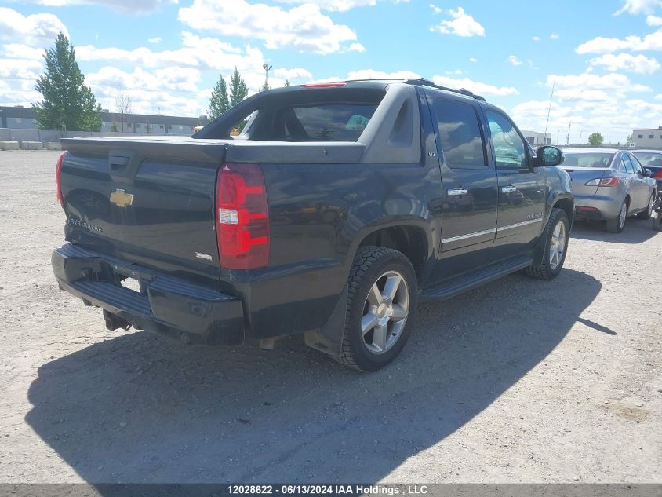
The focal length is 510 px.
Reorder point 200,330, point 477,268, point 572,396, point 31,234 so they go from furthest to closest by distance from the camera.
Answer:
point 31,234 > point 477,268 > point 572,396 > point 200,330

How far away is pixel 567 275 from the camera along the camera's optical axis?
6.65 m

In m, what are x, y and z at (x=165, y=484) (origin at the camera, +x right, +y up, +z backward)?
(-0.79, -1.12, -2.44)

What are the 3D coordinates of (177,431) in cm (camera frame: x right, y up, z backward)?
(-87, -103, -289)

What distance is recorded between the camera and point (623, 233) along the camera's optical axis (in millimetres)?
10222

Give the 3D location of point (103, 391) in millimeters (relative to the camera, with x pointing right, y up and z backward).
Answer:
(-1453, -913, -3277)

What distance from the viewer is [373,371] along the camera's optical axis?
3.62m

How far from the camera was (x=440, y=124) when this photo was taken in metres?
4.07

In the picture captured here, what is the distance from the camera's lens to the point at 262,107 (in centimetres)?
467

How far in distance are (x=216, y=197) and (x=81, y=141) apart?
4.80ft

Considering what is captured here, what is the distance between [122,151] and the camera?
3.13 metres

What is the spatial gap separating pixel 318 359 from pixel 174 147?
6.23 ft

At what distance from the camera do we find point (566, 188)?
6.13 metres

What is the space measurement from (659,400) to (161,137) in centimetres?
391

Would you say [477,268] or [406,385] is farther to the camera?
[477,268]

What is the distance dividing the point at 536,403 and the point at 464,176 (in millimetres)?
1820

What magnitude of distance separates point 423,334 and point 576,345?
1285 mm

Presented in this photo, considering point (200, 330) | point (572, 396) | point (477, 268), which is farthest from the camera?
point (477, 268)

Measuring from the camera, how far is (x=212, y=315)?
8.70 ft

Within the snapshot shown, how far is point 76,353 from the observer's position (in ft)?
12.4

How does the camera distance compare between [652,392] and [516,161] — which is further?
[516,161]

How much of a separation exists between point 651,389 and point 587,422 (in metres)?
0.81
